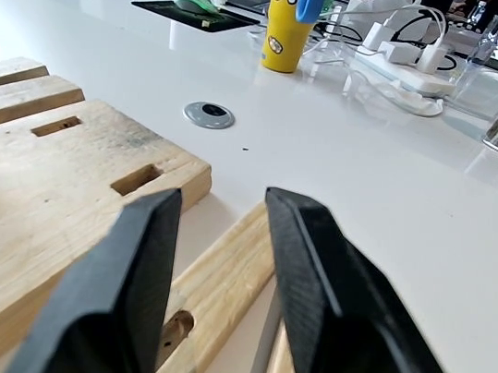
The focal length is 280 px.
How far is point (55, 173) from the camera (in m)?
0.17
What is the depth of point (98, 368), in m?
0.06
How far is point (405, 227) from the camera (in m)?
0.23
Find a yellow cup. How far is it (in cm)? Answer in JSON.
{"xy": [286, 37], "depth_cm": 45.8}
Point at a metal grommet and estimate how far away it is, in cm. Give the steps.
Pixel: (210, 115)
Opposite edges: (184, 111), (233, 119)
Span in pixels = √((233 − 184)² + (119 − 111)²) = 50 px
Physical span ≈ 5.6 cm
Depth = focal length × physical span ÷ span in pixels = 280 × 5.6 ÷ 50 = 31.4 cm
